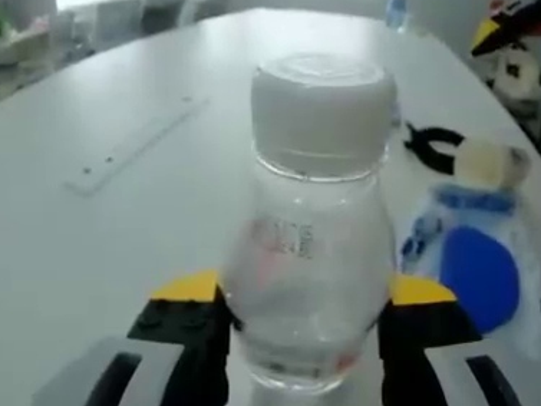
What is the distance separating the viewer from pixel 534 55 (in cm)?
139.8

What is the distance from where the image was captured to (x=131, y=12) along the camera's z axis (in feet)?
6.375

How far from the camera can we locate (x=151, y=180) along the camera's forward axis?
0.319 m

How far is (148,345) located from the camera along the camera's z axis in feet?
0.232

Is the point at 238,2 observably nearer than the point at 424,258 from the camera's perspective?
No

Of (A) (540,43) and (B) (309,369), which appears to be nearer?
(B) (309,369)

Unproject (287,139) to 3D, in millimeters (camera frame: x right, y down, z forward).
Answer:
(3, -12, 59)

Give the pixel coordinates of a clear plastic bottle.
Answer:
(310, 240)

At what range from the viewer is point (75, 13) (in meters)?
1.823

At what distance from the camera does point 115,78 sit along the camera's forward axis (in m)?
0.604

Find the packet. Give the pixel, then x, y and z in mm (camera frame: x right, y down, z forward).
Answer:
[472,271], at (158, 63, 201)

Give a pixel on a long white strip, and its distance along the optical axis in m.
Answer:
(134,142), 0.380 m

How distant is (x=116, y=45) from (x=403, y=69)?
2.314m

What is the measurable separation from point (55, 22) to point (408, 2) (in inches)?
111.78

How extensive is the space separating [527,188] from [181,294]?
407 mm

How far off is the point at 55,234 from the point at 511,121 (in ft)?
2.422

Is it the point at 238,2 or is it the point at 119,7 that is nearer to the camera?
the point at 119,7

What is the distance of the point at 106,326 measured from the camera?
0.612ft

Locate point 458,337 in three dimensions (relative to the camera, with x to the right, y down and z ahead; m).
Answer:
(0.047, 0.038, 0.064)

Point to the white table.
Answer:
(45,240)

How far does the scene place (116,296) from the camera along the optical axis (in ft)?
0.681
